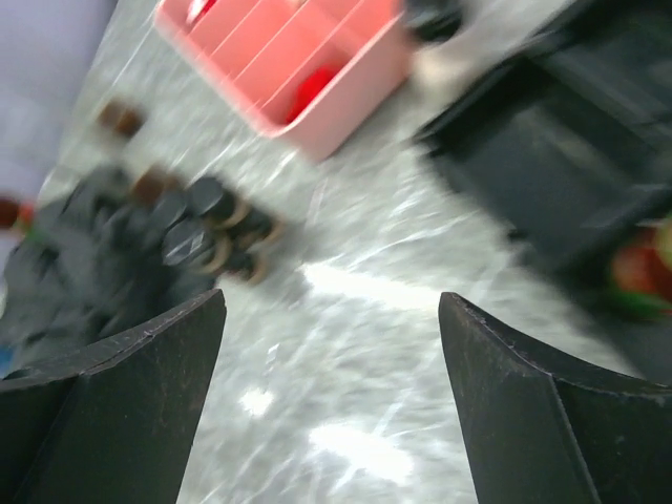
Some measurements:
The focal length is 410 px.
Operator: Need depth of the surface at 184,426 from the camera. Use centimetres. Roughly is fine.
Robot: 11 centimetres
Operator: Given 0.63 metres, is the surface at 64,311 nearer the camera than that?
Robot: Yes
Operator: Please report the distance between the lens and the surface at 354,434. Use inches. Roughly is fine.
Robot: 14 inches
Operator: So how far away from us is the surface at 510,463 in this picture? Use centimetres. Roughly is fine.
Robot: 8 centimetres
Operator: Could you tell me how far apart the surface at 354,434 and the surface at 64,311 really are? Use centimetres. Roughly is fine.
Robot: 32 centimetres
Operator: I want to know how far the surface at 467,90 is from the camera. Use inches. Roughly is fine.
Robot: 14 inches
